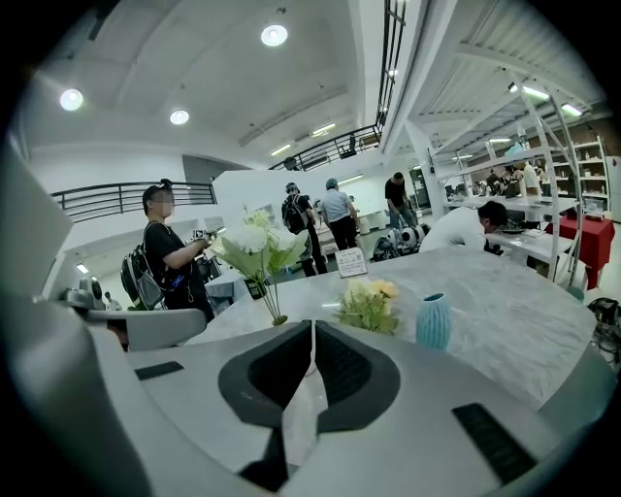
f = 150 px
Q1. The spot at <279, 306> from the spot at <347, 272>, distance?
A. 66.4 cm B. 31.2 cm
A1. B.

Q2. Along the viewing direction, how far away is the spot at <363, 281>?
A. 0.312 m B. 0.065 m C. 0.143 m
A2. A.

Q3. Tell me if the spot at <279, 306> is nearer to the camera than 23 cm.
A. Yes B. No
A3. B.

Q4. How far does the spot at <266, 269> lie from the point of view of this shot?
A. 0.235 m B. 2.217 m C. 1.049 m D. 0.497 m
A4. A.

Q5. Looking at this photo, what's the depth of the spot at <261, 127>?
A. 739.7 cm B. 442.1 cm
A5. B.

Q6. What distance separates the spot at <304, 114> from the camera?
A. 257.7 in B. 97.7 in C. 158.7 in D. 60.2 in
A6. C.

